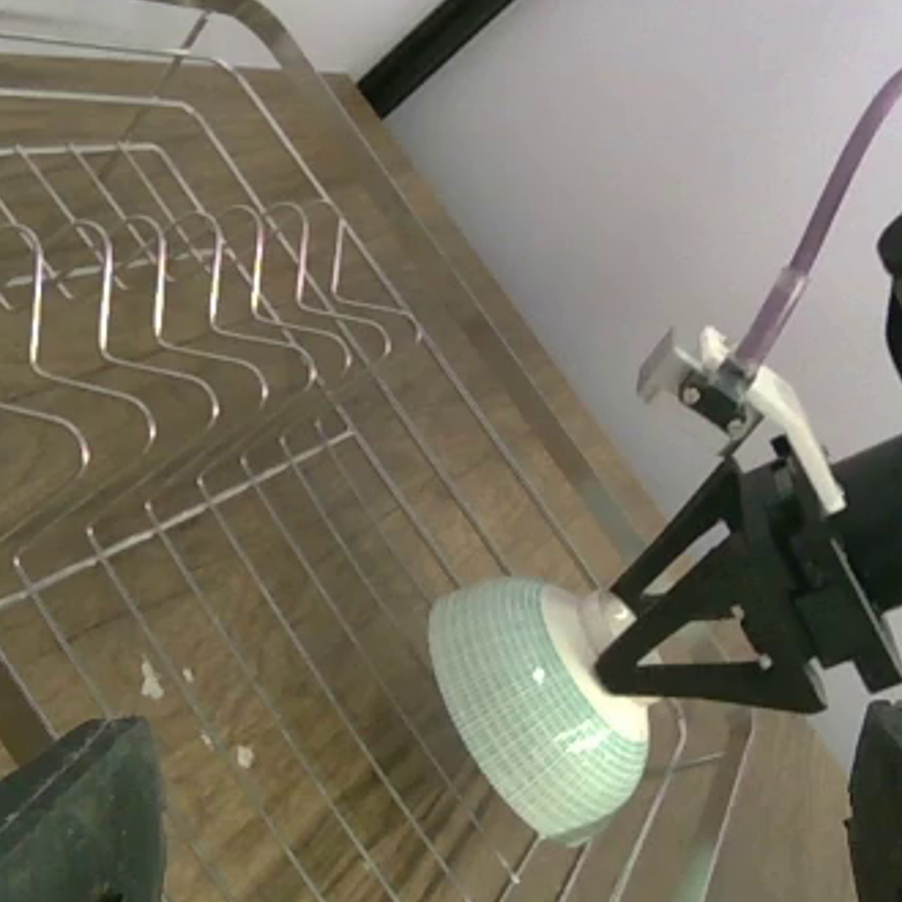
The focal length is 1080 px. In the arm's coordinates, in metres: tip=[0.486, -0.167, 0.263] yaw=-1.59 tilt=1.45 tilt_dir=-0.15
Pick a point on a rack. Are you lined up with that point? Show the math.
Rack: pixel (66, 386)
Spot straight below the gripper: left of the image
Gap right in the image ≈ -0.004 m
Gap up in the image ≈ 0.291 m
Image right, in the arm's axes = (cos(yaw), sin(yaw)) = (cos(-1.59), sin(-1.59)) = (-0.019, -1.000)
Image up, in the arm's axes = (-sin(yaw), cos(yaw)) = (1.000, -0.019)
Move = gap right × image right + gap up × image up = -0.004 × (-0.019, -1.000) + 0.291 × (1.000, -0.019) = (0.291, -0.002) m
Target = tip + move = (0.486, -0.167) + (0.291, -0.002) = (0.777, -0.169) m
Distance to move = √(0.291² + (-0.002)²) = 0.291 m
Lined up (within 0.02 m)? 0.291 ≥ 0.02, so no
